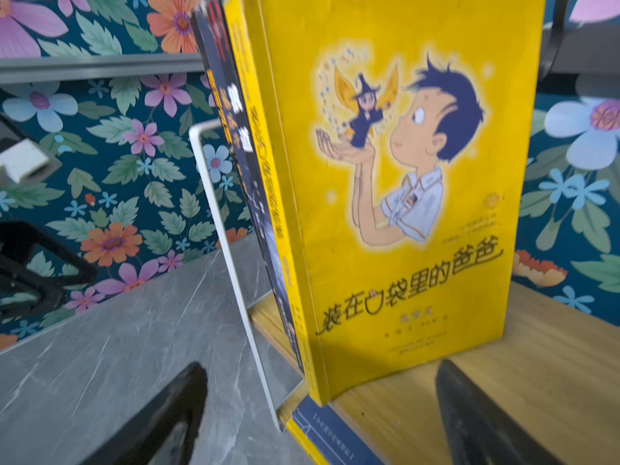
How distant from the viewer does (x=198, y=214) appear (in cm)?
68.5

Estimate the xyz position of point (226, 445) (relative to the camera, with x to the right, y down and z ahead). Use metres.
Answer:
(-0.106, 0.253, 0.344)

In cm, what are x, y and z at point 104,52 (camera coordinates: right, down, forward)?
(-35.4, -29.0, 45.2)

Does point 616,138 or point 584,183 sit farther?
point 584,183

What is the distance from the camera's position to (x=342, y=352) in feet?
0.56

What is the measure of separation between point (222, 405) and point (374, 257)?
0.35 m

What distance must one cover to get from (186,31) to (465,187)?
23.74 inches

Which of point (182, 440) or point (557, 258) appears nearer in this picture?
point (182, 440)

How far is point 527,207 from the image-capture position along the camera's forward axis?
0.30 meters

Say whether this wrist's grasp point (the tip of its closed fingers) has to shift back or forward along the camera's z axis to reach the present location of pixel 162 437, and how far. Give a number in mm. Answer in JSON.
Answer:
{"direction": "back", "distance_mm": 22}

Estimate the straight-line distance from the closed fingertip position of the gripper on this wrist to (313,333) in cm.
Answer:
6.3

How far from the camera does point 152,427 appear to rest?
69 millimetres

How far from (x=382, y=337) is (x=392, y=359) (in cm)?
2.2

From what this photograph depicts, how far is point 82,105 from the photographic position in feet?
1.53

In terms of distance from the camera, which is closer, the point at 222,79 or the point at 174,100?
the point at 222,79

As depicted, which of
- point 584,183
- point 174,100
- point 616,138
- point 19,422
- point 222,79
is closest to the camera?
point 222,79

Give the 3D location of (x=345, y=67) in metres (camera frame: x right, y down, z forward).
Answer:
(0.016, -0.069, 0.113)

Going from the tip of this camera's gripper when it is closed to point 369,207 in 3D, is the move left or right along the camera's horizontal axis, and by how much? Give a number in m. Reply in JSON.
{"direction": "right", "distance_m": 0.030}

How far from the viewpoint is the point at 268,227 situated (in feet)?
0.49

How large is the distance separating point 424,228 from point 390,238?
0.02 meters

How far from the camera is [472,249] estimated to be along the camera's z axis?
164 millimetres

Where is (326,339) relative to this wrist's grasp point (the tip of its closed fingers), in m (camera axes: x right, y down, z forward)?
(0.008, 0.014, 0.067)

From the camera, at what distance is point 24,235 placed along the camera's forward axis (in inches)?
10.66

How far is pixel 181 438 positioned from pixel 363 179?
12.0cm

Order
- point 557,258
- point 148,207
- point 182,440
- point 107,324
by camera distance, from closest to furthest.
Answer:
point 182,440 < point 557,258 < point 107,324 < point 148,207

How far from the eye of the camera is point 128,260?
2.026 feet

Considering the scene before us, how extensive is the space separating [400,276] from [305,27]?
131mm
